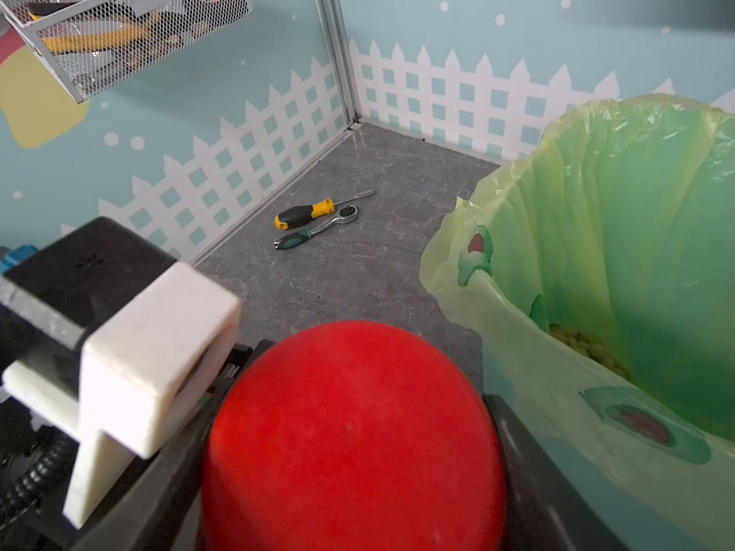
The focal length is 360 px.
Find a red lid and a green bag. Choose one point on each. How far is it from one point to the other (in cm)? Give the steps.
Red lid: pixel (355, 453), depth: about 6.9 cm
Green bag: pixel (675, 223), depth: about 27.7 cm
Difference across the image: about 25.6 cm
Depth difference = 27.7 - 6.9 = 20.8 cm
Straight-line distance = sqrt(difference across the image^2 + depth difference^2) = sqrt(25.6^2 + 20.8^2) = 33.0 cm
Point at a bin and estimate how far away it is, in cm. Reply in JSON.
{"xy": [675, 482], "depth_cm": 16.6}
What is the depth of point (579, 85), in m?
0.52
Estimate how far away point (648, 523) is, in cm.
21.2
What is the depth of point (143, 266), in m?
0.09
